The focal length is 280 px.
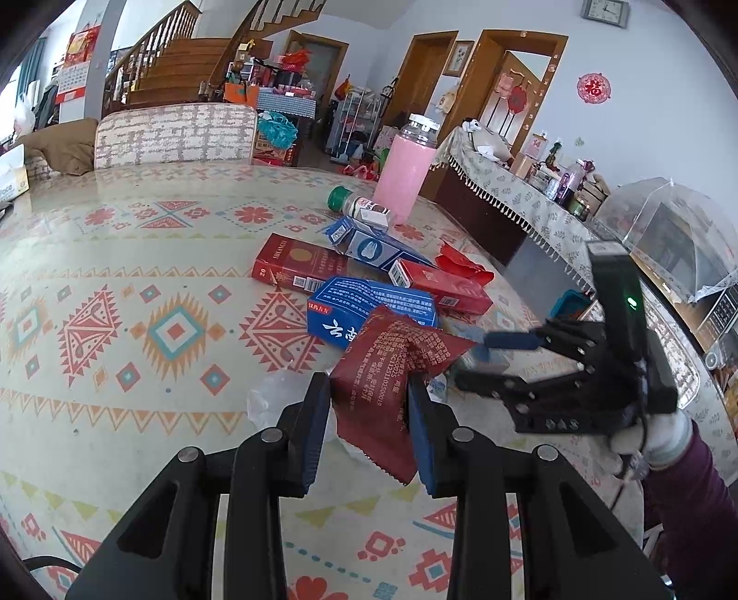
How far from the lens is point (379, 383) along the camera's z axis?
0.113m

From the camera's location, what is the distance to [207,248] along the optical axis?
0.276m

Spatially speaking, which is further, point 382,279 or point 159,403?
point 382,279

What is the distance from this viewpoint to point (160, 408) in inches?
5.68

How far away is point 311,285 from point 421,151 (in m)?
0.274

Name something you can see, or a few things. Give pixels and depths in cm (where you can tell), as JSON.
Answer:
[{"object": "patterned table", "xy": [115, 277]}, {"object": "dark red snack wrapper", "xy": [392, 369], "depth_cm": 11.5}]

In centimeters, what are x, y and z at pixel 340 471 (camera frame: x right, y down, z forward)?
(-1.8, 10.5, 15.9)

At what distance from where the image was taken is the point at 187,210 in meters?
0.320

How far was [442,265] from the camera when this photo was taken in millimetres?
392

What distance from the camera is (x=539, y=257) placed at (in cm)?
157.2

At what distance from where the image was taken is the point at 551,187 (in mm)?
977

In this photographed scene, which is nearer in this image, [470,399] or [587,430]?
[587,430]

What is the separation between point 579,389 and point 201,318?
287 millimetres

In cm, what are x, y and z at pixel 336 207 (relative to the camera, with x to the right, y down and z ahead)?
(-4.8, -15.2, 41.1)

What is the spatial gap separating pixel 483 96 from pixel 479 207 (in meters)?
1.737

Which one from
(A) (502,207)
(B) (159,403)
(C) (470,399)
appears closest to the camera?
(B) (159,403)

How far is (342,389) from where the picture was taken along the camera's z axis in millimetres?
119

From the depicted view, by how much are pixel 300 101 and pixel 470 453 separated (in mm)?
2967
